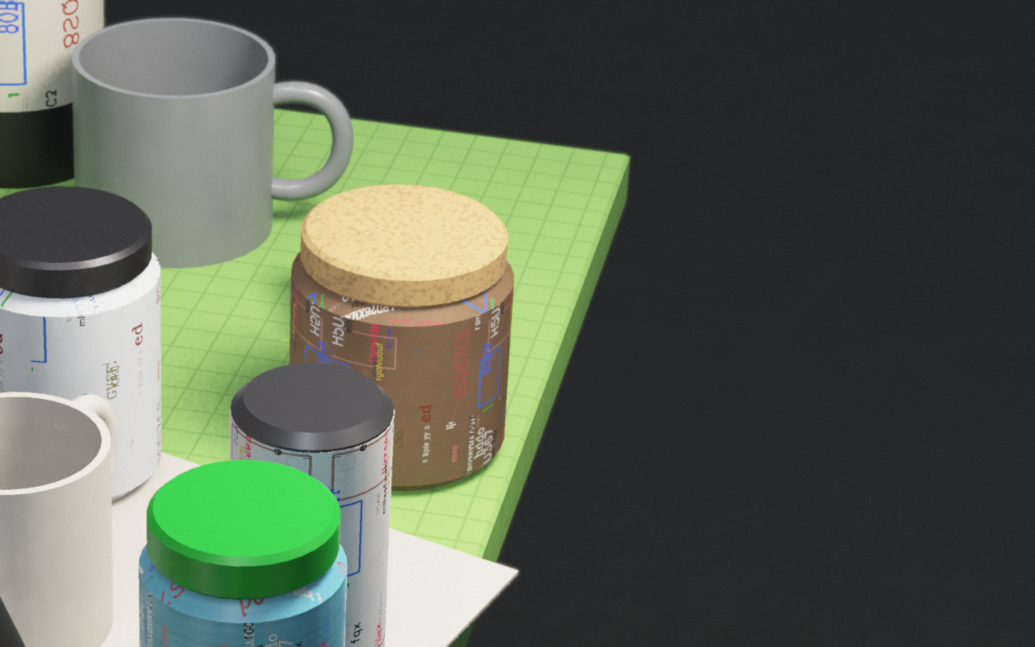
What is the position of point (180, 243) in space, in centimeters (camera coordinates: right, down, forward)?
(-15.2, -3.6, 126.9)

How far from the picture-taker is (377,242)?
1.093 m

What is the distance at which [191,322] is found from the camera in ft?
4.039

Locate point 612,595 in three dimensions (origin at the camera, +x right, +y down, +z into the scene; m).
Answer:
(0.088, 0.251, 2.591)

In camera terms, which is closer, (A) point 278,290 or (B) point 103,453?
(B) point 103,453

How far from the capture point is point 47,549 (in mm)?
973

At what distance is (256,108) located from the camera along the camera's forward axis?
1.261 m

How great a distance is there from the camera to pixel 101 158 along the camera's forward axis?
4.131 feet

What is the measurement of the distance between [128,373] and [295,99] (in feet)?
0.808

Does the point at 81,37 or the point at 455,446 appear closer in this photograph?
the point at 455,446

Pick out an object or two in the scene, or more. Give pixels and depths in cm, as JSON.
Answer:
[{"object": "jar", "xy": [84, 312], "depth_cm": 104.6}]

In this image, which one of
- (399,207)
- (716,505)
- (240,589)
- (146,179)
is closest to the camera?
(240,589)

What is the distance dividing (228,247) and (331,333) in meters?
0.205

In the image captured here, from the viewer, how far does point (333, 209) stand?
3.661 feet

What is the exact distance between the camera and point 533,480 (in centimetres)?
276.0

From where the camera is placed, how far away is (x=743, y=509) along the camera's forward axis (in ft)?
8.971

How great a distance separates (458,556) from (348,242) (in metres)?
0.129

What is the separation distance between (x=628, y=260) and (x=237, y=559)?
94.17 inches
